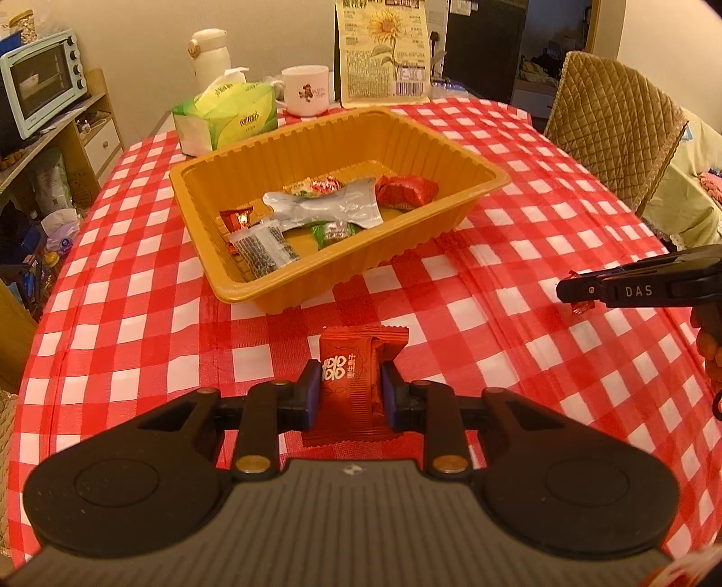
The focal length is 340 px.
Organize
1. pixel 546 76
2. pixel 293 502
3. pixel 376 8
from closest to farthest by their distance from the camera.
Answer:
pixel 293 502, pixel 376 8, pixel 546 76

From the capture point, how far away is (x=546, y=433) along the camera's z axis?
0.064 metres

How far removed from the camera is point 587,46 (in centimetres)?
127.4

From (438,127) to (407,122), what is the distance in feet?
0.643

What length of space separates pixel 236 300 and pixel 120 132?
4.587ft

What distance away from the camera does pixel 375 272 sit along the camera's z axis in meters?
0.291

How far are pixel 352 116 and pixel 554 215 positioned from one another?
280mm

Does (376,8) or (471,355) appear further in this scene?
(376,8)

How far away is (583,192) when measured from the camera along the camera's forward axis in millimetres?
405

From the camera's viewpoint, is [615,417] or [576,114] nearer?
[615,417]

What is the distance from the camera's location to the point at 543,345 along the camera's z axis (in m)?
0.235

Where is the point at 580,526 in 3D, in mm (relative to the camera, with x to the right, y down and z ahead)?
(38, 40, 35)

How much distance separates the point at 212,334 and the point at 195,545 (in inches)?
8.77

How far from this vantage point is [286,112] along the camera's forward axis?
0.553 metres

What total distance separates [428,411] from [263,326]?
189mm

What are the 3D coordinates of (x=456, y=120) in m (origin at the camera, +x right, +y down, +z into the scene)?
(0.194, -0.303, 0.544)

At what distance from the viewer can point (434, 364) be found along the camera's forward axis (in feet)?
0.755

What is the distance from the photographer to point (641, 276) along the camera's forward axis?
0.150m

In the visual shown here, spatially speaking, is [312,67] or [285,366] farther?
[312,67]

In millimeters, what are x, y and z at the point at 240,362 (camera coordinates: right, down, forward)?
(-80, 55, 230)

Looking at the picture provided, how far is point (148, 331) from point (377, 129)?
345mm

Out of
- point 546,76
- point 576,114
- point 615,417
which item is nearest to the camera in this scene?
point 615,417

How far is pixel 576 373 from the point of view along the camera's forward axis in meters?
0.217
